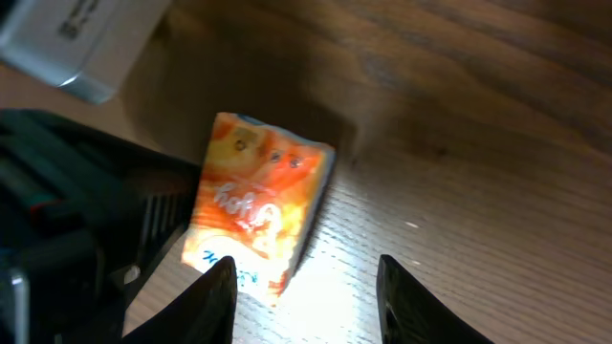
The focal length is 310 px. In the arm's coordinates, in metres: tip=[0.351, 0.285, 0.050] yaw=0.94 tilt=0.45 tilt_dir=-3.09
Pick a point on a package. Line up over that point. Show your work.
Package: at (266, 170)
Spot straight below the gripper: (339, 232)
Gap right in the picture ~ -0.025 m
Gap up in the picture ~ 0.031 m
Picture right, in the arm's axes = (cos(yaw), sin(yaw)) = (cos(0.94), sin(0.94)) = (0.590, 0.808)
Picture up, in the arm's axes = (-sin(yaw), cos(yaw)) = (-0.808, 0.590)
Move = gap right * picture right + gap up * picture up = -0.025 * (0.590, 0.808) + 0.031 * (-0.808, 0.590) = (-0.040, -0.002) m
New position = tip + move = (0.351, 0.285) + (-0.040, -0.002) = (0.311, 0.283) m
Distance to move = sqrt((-0.040)**2 + (-0.002)**2) = 0.040 m
Lined up already (within 0.02 m)? 0.040 >= 0.02, so no
